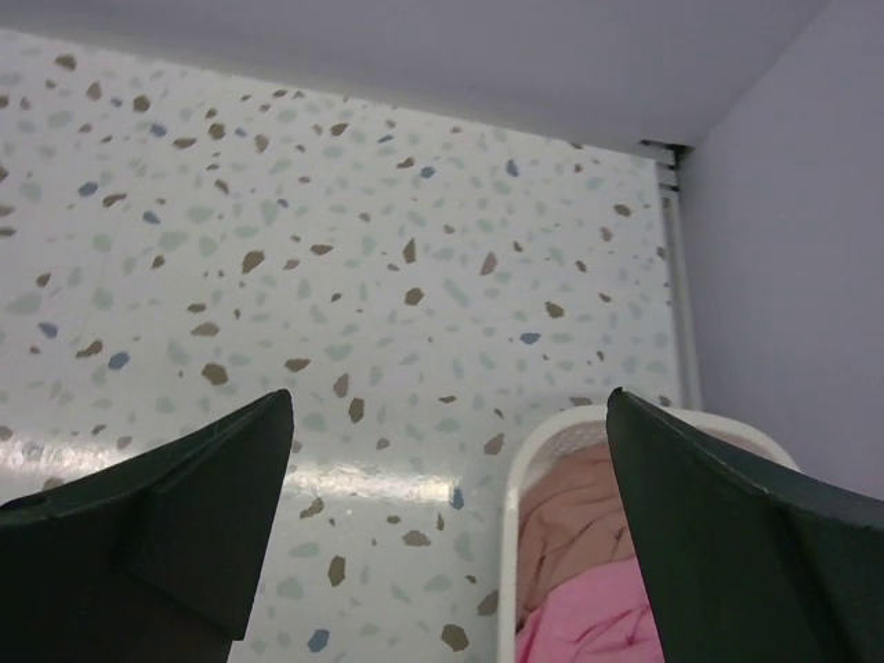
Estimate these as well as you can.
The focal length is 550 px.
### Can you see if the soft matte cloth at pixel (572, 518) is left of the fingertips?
No

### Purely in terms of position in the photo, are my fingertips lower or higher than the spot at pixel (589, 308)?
The fingertips are lower in the photo.

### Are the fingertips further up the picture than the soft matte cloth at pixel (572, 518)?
Yes.

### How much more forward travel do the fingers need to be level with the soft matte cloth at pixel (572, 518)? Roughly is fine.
Still 7 cm.

